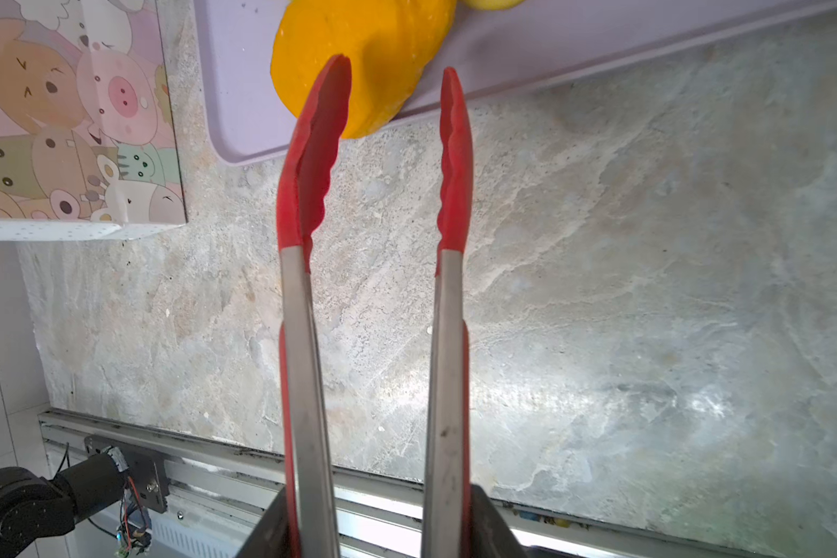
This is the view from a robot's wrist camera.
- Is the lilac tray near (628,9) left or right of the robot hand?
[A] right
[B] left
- A
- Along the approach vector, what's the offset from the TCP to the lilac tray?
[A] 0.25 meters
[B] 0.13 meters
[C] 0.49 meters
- B
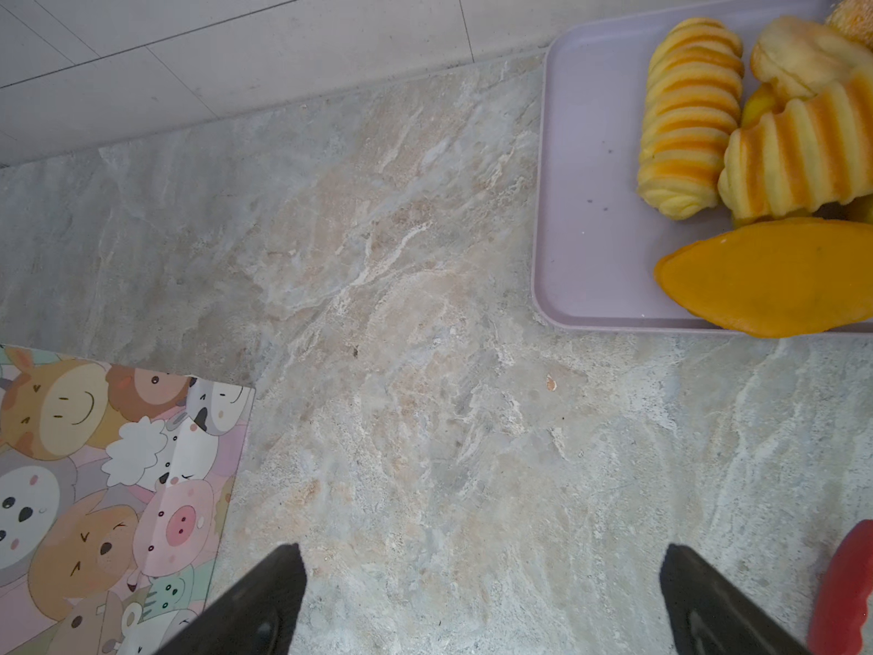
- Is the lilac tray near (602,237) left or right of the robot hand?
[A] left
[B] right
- B
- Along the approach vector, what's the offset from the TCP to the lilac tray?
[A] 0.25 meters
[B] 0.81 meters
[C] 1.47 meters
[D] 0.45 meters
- A
